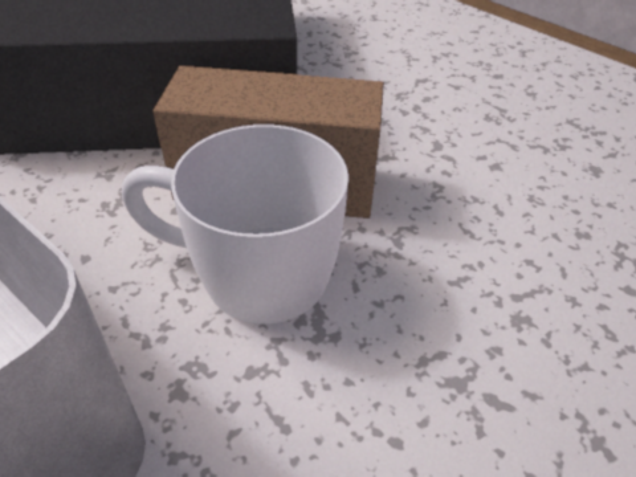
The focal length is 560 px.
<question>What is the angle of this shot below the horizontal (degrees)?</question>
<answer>45</answer>
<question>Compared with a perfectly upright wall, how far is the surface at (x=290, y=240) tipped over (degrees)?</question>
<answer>0</answer>
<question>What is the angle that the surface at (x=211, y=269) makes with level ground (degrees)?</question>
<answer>86</answer>
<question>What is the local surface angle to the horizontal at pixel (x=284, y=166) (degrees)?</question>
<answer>87</answer>
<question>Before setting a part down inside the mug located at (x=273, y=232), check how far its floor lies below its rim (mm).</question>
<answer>63</answer>
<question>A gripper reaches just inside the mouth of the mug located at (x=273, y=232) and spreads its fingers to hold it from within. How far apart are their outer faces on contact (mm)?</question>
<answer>74</answer>
